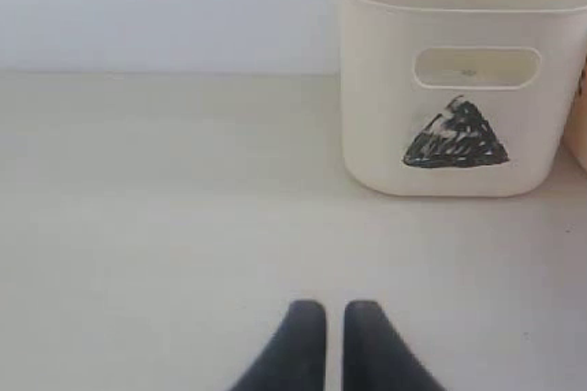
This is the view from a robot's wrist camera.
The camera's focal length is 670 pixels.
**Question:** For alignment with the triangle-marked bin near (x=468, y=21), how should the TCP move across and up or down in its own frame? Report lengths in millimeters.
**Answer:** Right by 71 mm, then up by 28 mm

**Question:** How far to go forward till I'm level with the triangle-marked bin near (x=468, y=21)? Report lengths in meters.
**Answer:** Around 0.300 m

